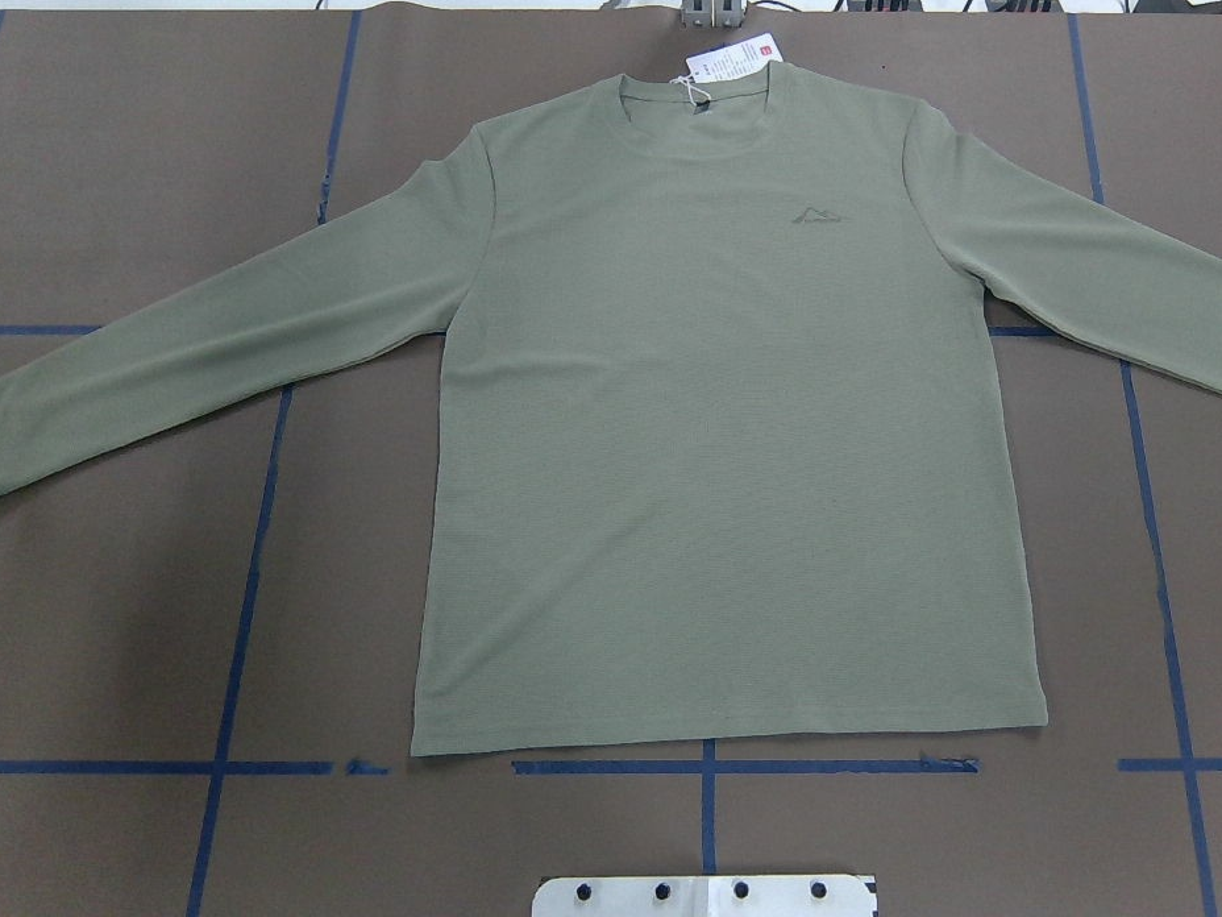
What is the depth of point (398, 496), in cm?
83.4
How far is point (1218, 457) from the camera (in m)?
0.859
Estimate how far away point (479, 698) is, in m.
0.772
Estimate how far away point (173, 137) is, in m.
0.976
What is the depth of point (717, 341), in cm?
89.5
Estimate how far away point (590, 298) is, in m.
0.907
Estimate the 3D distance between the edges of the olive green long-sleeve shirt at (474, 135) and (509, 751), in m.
0.615
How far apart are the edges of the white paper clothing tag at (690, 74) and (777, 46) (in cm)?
10.3
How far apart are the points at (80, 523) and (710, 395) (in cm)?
57.5
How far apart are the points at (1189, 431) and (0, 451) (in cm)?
109.6
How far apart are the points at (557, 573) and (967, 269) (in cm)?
48.8
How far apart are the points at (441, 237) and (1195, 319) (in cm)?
75.2
